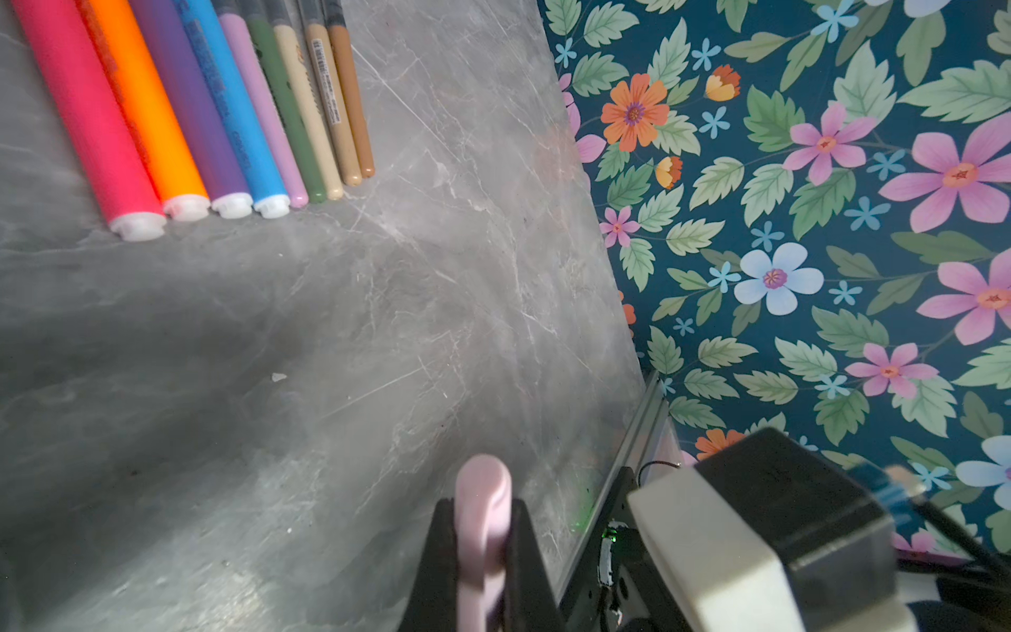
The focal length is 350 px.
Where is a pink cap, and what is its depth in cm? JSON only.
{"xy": [482, 505], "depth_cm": 7.7}
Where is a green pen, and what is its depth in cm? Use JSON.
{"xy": [261, 31], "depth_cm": 16.9}
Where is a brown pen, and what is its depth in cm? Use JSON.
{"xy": [356, 110], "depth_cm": 20.3}
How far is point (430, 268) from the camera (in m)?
0.240
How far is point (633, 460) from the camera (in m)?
0.440
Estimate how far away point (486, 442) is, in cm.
25.2
